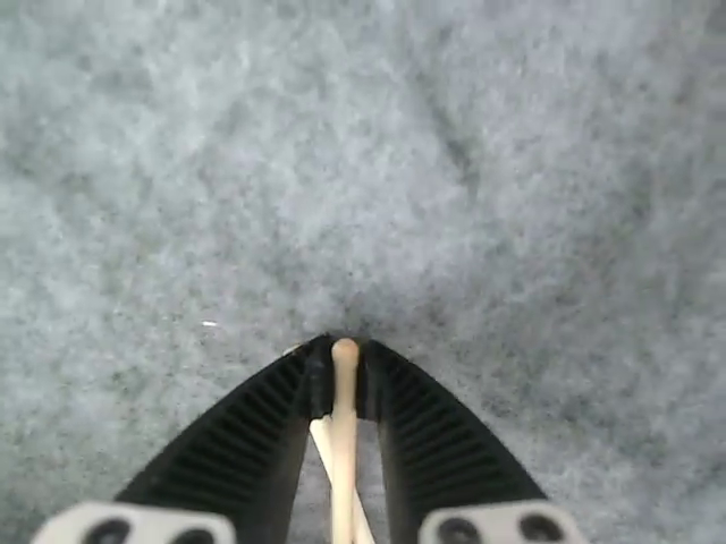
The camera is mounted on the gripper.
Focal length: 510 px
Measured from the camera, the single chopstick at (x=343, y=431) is 12.8 cm away.
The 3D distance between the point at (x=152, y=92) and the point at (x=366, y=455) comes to 10.7 cm.
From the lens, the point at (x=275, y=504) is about 8.7 cm away.
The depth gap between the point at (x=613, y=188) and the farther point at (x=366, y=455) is 3.3 cm.
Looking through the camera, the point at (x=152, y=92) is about 10.5 cm away.
